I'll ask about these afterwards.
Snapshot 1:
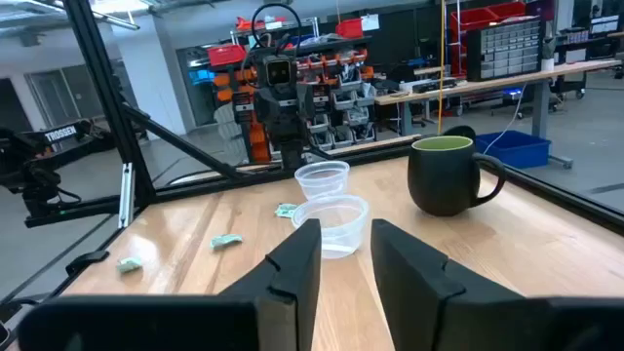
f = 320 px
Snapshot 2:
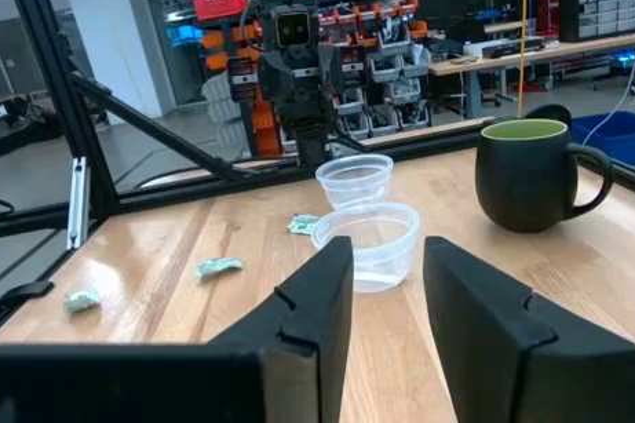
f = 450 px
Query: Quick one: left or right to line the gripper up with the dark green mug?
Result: right
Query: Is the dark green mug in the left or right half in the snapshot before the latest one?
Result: right
